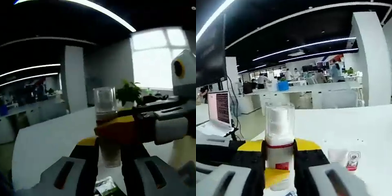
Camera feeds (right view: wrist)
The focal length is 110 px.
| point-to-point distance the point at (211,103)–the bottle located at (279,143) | 0.82 m. |
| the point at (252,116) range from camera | 3.29 m. |
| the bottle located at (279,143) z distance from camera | 0.10 m. |
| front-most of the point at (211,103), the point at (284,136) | The point at (284,136). |
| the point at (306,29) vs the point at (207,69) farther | The point at (306,29). |
